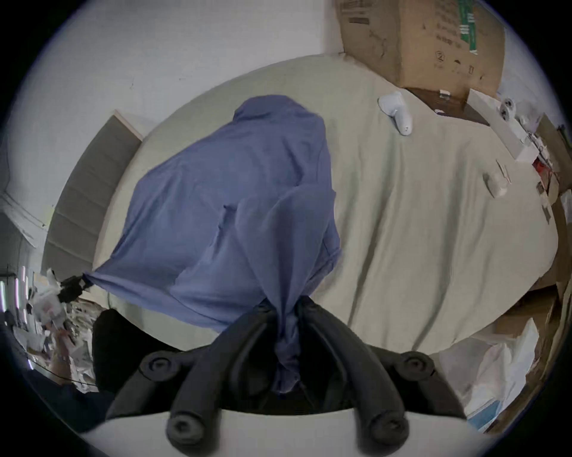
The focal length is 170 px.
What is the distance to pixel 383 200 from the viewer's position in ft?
0.68

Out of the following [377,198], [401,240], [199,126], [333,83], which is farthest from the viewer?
[199,126]

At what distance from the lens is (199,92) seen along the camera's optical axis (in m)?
0.73

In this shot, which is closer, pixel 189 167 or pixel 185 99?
pixel 189 167

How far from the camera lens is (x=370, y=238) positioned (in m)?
0.20

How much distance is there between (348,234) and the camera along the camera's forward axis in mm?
205

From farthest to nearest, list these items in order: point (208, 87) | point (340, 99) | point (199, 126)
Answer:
point (208, 87) → point (199, 126) → point (340, 99)

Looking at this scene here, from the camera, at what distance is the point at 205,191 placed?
0.29m

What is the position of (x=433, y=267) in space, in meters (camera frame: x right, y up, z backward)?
(0.188, -0.049, -0.158)

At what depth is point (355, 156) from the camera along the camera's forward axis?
0.799 ft

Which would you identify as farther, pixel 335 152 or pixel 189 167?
pixel 189 167

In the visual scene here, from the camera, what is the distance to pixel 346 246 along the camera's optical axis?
0.658 feet

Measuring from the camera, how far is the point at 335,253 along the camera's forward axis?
0.20 meters

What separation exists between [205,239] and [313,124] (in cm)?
29.5

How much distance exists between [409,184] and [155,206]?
50.7cm

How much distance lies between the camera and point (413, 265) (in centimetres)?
16.8

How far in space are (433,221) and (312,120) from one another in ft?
0.94

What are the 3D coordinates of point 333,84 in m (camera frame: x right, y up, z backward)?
(0.139, 0.422, -0.361)

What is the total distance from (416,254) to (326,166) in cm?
18.3

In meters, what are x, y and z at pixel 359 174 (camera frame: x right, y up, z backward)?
(0.110, 0.081, -0.230)

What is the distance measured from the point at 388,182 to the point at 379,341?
21.3cm

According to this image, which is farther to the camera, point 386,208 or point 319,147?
point 319,147

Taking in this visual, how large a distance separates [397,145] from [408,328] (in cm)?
28.5
